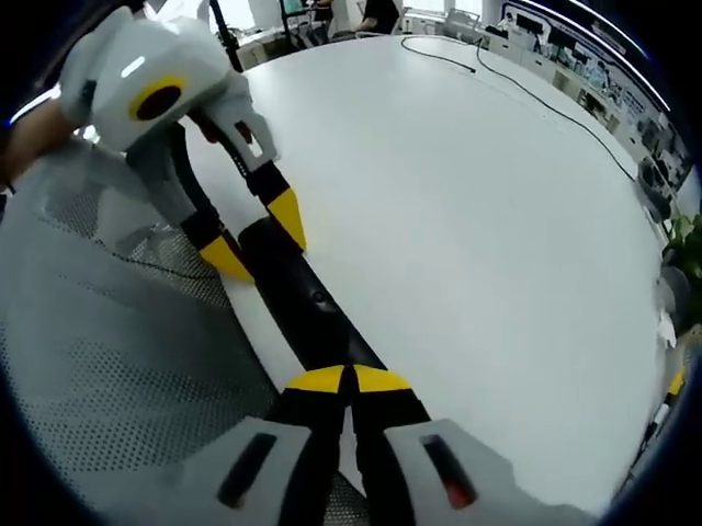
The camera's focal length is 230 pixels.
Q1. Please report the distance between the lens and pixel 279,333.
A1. 15 cm.

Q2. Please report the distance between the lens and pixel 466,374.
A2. 13 cm.

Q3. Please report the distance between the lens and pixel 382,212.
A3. 18 cm.

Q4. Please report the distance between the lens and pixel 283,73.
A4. 38 cm.

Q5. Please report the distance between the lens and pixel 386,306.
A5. 15 cm.

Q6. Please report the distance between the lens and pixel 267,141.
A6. 12 cm.

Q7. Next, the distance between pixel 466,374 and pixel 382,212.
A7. 14 cm.

